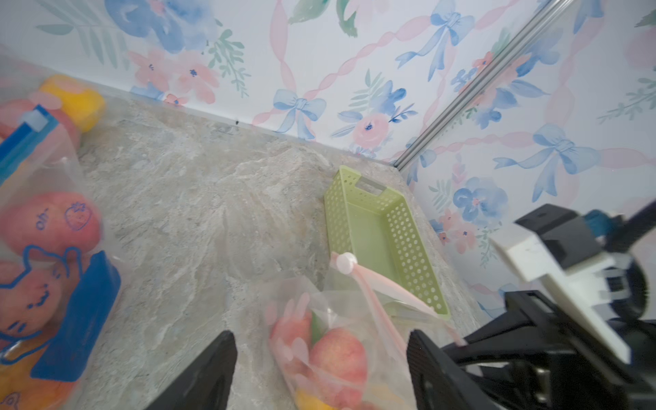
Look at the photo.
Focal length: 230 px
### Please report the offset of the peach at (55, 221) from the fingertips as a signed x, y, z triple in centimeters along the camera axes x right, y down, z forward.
-20.4, -4.1, 7.9

